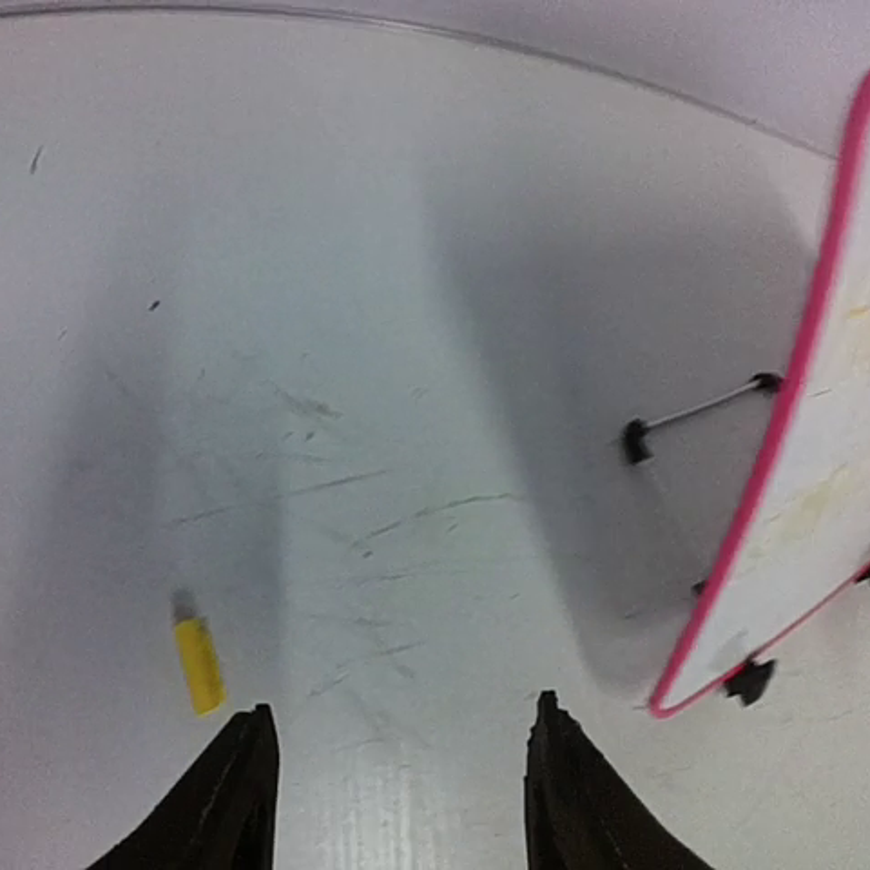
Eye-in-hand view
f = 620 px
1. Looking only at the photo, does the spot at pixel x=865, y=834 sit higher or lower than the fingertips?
lower
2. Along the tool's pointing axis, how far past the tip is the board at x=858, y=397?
~9.8cm
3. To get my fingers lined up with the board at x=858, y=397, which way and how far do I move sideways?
right by 15.4cm
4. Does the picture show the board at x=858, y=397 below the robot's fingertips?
no
